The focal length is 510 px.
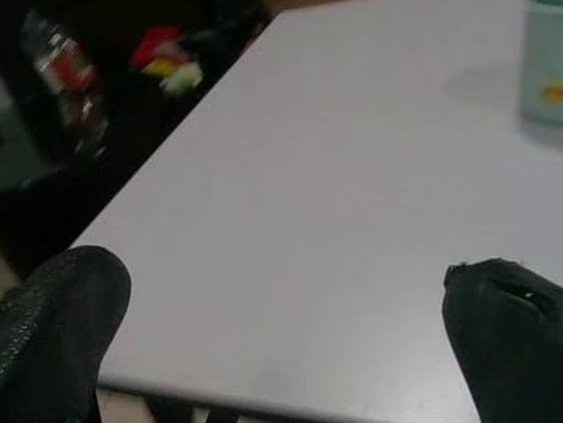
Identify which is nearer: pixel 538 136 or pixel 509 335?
pixel 509 335

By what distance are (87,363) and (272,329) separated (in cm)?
21.4

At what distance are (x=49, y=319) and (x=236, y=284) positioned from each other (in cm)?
25.5

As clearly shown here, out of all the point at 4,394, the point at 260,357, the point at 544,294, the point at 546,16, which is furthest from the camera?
the point at 546,16

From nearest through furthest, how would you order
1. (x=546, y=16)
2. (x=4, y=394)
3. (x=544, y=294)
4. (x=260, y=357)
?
(x=4, y=394) → (x=544, y=294) → (x=260, y=357) → (x=546, y=16)

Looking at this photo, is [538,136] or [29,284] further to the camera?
[538,136]

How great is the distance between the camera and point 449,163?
37.0 cm

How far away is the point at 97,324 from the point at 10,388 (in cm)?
2.5

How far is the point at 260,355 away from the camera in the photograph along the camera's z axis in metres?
0.273

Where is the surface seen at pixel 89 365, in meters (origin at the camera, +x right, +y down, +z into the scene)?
(-0.031, 0.025, 0.079)

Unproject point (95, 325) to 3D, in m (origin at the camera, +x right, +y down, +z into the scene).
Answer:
(-0.031, 0.019, 0.082)

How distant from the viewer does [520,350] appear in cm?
7.8

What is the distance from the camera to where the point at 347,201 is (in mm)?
363

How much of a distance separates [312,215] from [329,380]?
0.446 feet

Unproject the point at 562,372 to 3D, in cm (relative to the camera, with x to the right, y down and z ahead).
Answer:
(3.7, 2.1, 6.9)

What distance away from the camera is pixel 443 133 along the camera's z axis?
40.4 cm

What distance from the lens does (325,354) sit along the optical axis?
0.264 metres

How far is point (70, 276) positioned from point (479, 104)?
1.331ft

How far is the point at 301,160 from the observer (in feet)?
1.384

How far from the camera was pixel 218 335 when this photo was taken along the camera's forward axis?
29.0 centimetres

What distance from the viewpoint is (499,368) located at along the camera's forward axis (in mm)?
83

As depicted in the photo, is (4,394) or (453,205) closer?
(4,394)

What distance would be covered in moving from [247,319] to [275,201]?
0.374ft
